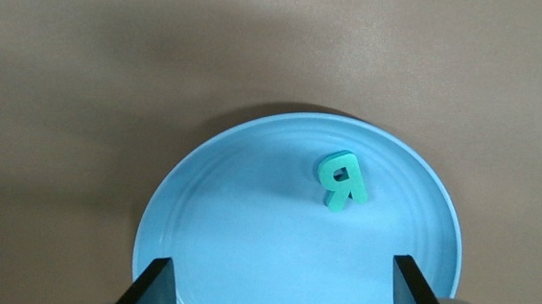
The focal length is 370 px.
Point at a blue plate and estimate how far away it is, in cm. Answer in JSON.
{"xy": [280, 273], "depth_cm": 24.2}
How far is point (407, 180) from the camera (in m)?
0.231
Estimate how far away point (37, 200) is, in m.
0.223
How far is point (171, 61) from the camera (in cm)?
21.3
